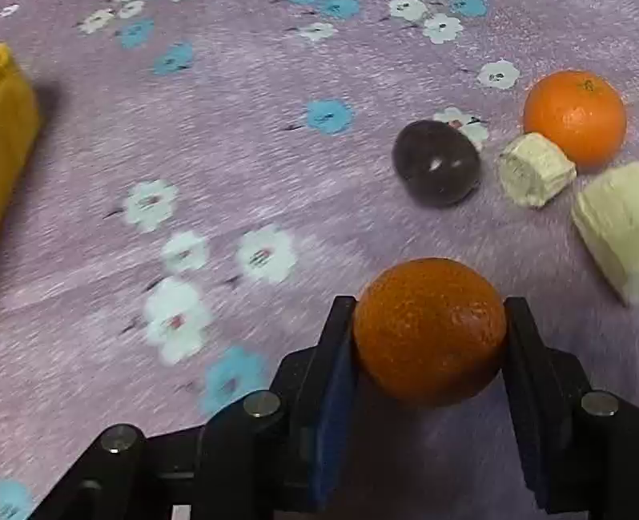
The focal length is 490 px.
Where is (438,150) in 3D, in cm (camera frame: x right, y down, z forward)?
(3.4, -3.1, 13.6)

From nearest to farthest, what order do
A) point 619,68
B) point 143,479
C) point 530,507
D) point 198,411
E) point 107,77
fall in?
point 143,479
point 530,507
point 198,411
point 619,68
point 107,77

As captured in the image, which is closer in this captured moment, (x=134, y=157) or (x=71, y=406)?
(x=71, y=406)

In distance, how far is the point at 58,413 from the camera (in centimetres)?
13.4

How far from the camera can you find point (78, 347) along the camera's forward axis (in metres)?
0.144

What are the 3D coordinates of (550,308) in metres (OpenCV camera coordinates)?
(0.062, 0.015, 0.124)

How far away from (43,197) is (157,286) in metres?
0.079

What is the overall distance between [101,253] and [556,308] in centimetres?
14.6

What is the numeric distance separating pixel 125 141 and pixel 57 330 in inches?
3.25

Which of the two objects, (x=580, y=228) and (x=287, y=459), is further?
(x=580, y=228)

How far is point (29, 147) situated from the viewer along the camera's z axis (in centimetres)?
19.8

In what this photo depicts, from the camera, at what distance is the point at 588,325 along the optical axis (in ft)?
0.390

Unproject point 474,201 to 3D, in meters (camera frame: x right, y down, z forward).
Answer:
(0.047, -0.018, 0.145)

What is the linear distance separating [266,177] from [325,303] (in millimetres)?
52

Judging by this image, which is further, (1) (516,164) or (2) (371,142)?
(2) (371,142)

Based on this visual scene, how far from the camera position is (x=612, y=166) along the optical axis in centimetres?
14.2

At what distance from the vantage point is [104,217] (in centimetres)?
17.0

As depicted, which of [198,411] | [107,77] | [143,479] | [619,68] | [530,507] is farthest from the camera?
[107,77]

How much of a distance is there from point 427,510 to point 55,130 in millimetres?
214

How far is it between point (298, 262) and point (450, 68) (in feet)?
0.330

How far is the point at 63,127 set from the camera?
204 mm

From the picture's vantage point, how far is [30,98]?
19.6 cm

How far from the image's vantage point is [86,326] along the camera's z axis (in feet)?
0.484
